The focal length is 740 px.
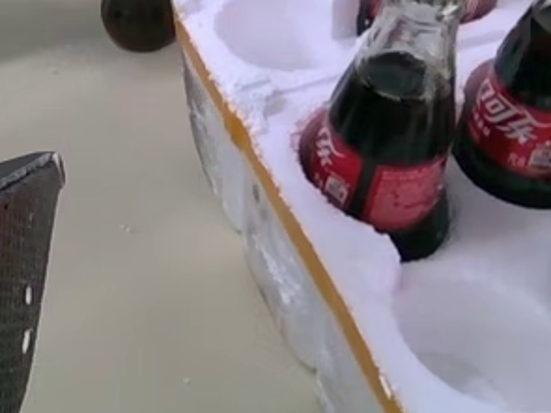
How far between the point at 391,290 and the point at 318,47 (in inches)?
6.15

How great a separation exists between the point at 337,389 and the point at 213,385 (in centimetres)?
6.6

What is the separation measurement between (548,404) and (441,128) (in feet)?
0.311

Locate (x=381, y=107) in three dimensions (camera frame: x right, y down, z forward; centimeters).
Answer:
(3.7, -3.5, 26.0)

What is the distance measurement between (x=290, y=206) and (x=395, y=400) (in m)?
0.083

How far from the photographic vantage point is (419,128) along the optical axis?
0.261 meters

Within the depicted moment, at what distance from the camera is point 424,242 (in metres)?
0.299

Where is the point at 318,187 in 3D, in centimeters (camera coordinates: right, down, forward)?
(1.7, -0.8, 28.9)

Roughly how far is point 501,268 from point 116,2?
10.75 inches

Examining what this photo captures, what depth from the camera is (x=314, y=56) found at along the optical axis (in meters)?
0.366

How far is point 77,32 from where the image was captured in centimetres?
47.1

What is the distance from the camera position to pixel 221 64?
1.079 ft

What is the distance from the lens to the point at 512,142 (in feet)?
0.999

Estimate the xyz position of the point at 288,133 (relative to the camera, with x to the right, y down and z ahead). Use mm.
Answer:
(5, -30, 304)

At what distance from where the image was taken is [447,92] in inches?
10.18

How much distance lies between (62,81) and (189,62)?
0.412ft

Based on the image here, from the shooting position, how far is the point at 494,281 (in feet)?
0.974

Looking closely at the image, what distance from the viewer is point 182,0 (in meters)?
0.345
